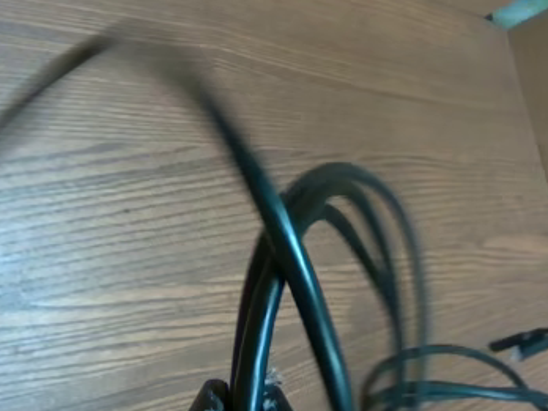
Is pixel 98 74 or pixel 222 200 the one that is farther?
pixel 222 200

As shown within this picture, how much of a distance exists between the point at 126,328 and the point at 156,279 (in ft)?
0.15

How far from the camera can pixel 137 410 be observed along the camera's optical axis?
1.206ft

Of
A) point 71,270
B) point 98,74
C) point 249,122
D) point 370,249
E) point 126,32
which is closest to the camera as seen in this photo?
point 71,270

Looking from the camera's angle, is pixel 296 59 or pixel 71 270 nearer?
pixel 71 270

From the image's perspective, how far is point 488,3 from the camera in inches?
33.77

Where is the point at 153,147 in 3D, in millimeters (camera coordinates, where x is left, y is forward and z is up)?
(103, 433, 49)

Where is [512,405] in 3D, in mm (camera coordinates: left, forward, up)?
(-310, 665, -261)

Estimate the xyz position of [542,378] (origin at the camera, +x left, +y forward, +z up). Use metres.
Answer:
(-0.380, 0.727, -0.246)

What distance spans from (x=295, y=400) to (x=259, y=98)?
0.29 metres

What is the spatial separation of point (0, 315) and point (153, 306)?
0.363ft

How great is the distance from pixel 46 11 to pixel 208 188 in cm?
19.3

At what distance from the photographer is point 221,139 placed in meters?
0.48

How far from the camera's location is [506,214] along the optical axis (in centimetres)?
77.5

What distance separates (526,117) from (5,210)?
849 millimetres

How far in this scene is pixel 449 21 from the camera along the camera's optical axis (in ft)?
2.67

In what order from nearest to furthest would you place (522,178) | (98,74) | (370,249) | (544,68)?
(98,74)
(370,249)
(522,178)
(544,68)

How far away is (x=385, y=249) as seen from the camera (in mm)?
585

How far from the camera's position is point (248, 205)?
480 millimetres

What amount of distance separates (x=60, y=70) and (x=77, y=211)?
11.5cm

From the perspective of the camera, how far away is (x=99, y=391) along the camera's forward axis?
35.5 cm

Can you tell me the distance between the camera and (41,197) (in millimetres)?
364

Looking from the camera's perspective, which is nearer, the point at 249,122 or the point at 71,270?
the point at 71,270
